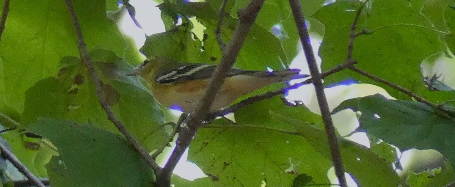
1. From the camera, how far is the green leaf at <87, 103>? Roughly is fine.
20in
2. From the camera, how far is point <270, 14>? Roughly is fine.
21in
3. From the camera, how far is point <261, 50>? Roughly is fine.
20in
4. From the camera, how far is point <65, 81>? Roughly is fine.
20in
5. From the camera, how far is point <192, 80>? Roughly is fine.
25in
